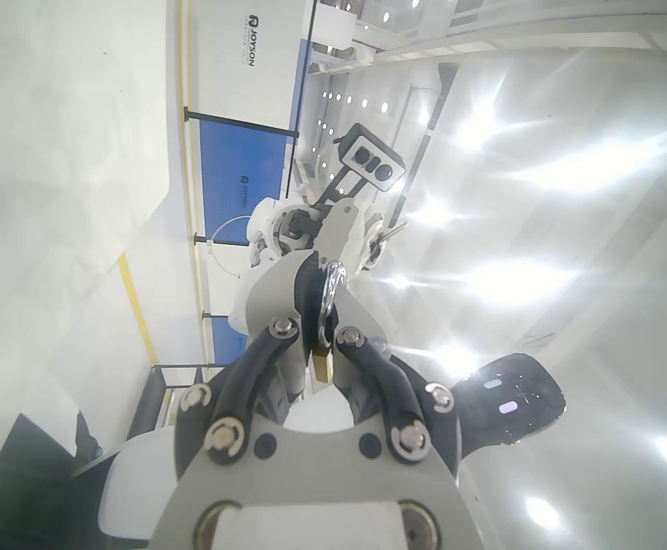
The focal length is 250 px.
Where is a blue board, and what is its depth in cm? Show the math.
Pixel: (242, 161)
Endpoints: (202, 179), (281, 176)
Span in the image = √((281 - 202)² + (179 - 176)²) = 79 px
Actual span ≈ 92.1 cm
Distance = focal length · actual span / span in the image = 250 · 92.1 / 79 = 291.5 cm
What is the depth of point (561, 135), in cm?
225.5
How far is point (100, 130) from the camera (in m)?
0.286
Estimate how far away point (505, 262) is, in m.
2.817
